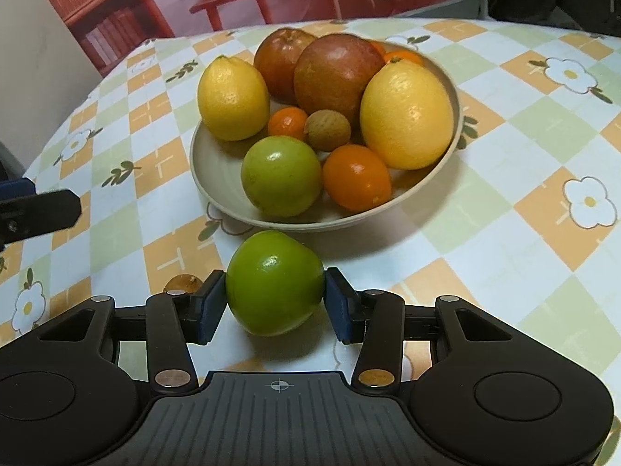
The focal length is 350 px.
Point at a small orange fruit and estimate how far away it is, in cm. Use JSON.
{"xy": [356, 180], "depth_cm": 18.0}
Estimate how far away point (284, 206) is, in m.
0.195
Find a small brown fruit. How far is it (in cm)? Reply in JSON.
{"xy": [326, 128], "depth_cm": 19.8}
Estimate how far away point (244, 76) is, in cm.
24.1
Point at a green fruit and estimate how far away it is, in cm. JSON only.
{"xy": [274, 285], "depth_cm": 12.3}
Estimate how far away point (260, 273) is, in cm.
12.5
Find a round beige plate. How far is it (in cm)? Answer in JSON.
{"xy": [215, 159], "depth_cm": 26.3}
